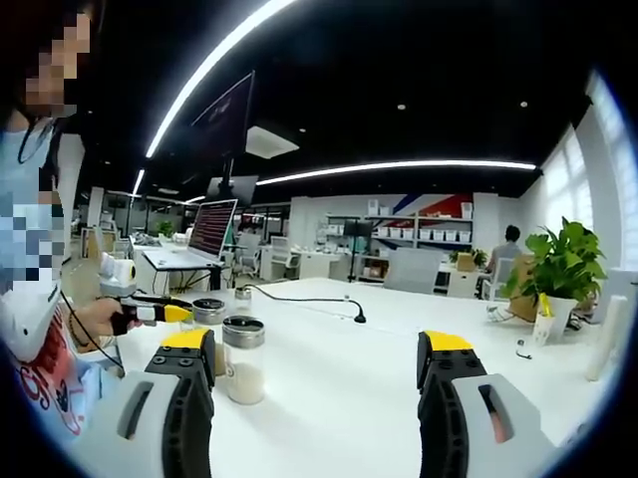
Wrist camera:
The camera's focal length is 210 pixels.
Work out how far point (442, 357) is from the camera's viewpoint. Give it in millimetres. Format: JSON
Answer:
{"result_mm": 72}
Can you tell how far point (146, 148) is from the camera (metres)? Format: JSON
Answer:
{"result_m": 3.127}
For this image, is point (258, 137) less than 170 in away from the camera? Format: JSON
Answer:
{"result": true}
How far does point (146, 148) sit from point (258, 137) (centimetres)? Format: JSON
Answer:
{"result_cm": 280.3}
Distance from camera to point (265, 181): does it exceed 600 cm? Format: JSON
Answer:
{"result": false}
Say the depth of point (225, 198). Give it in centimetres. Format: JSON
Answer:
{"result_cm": 90.4}
